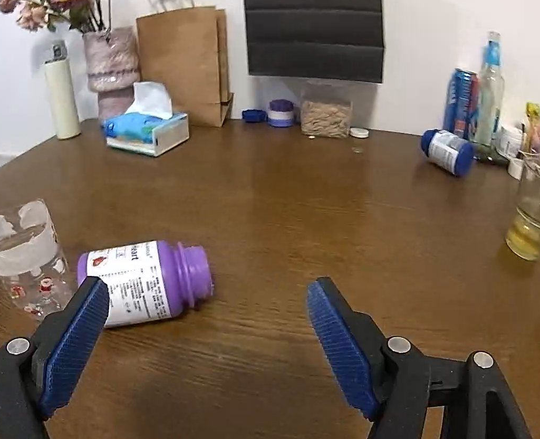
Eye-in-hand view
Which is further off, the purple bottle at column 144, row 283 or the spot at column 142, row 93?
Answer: The spot at column 142, row 93.
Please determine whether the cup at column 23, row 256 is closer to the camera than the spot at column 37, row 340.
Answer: No.
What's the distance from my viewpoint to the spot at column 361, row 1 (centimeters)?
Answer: Around 43.9 centimeters.
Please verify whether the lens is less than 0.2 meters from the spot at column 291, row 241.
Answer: No.
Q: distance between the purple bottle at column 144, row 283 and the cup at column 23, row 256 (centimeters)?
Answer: Around 9.7 centimeters.
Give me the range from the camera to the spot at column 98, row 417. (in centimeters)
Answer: Around 17.4 centimeters.
